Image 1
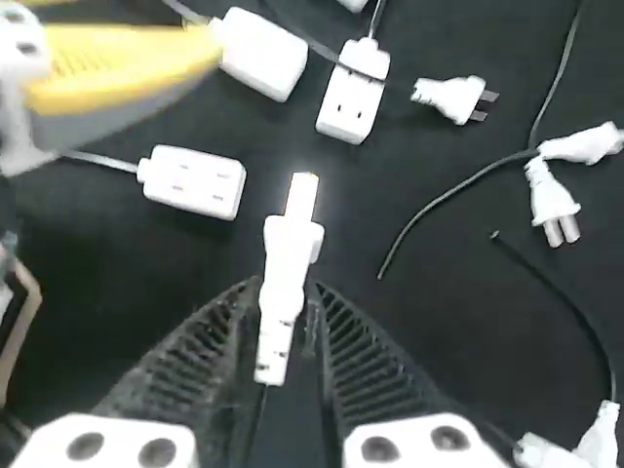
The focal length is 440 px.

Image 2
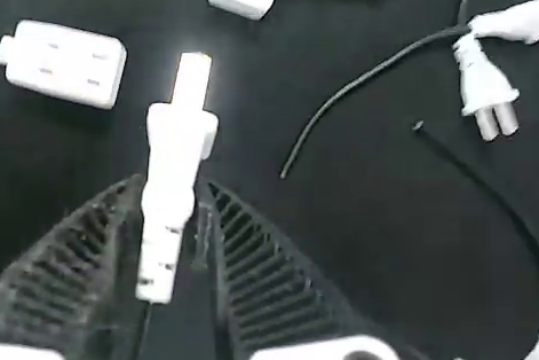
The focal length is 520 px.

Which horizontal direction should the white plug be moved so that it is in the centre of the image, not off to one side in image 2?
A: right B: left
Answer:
A
